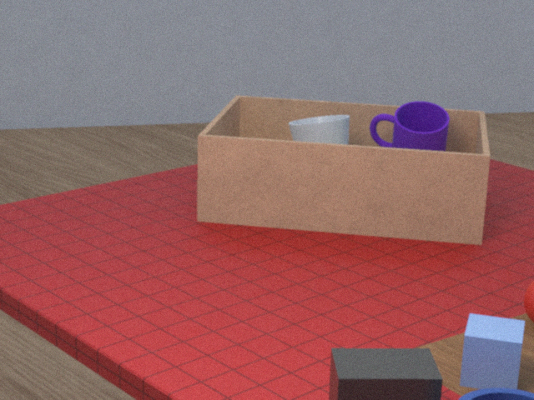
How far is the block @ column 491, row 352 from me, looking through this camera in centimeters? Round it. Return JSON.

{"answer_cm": 97}

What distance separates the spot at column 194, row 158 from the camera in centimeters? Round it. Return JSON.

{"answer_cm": 396}

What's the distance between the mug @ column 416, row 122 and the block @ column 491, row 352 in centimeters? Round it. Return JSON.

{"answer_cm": 60}

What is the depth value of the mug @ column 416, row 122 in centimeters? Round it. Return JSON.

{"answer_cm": 151}

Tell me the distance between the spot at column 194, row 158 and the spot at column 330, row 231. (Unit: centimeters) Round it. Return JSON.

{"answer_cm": 260}

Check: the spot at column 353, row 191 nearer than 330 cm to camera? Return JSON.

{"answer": true}

